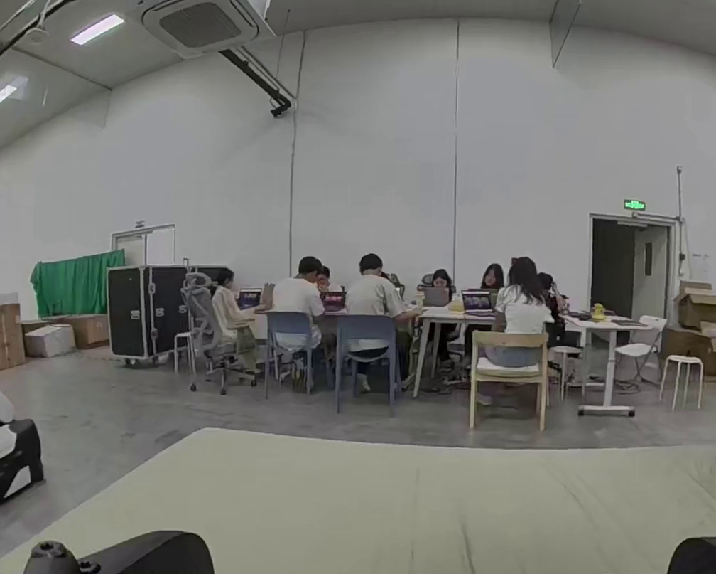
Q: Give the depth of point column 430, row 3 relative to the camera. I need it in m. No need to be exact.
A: about 5.5 m
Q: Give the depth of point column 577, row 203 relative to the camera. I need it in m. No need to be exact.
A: about 5.4 m
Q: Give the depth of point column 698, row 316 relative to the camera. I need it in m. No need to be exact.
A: about 4.4 m
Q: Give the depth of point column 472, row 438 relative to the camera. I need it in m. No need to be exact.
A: about 2.5 m
